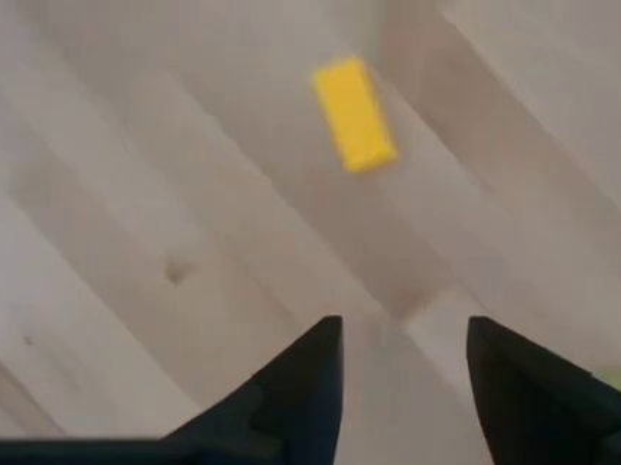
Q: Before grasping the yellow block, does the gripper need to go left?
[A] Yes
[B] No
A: [A]
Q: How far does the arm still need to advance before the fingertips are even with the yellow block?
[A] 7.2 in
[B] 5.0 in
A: [A]
